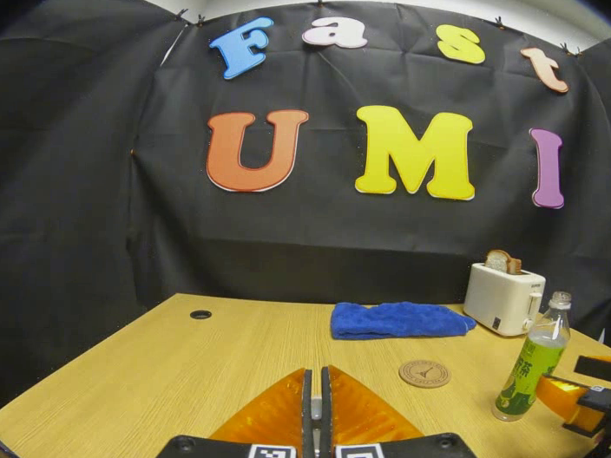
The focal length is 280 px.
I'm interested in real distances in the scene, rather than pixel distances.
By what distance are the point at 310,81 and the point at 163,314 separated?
0.870m

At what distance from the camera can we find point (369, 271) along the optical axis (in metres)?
0.698

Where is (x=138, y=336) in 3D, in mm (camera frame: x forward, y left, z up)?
(441, 337, -231)

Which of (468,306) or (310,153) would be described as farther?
(310,153)

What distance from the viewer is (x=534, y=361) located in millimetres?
196

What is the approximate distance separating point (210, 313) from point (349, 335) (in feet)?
1.095

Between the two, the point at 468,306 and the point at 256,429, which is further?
the point at 468,306

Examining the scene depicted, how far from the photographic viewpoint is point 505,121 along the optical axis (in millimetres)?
653

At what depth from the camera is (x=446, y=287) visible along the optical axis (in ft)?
2.227

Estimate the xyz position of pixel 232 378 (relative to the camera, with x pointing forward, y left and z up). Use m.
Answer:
(0.348, 0.113, -0.250)

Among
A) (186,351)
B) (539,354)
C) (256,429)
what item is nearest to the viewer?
(256,429)

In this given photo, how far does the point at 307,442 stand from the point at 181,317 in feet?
1.954

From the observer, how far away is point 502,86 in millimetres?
660

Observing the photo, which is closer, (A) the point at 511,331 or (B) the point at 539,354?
(B) the point at 539,354

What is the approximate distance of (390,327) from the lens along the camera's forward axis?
0.516 meters

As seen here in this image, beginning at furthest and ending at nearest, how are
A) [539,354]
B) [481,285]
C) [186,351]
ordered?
[481,285] → [186,351] → [539,354]

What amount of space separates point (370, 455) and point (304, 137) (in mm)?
797

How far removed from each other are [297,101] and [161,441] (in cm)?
93.0

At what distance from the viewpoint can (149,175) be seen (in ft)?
2.531

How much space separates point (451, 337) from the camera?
49.0 cm

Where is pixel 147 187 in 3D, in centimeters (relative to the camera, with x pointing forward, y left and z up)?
(78.2, 50.3, 16.3)

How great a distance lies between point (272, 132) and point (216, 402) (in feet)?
2.493

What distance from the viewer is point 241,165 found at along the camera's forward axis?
0.767m
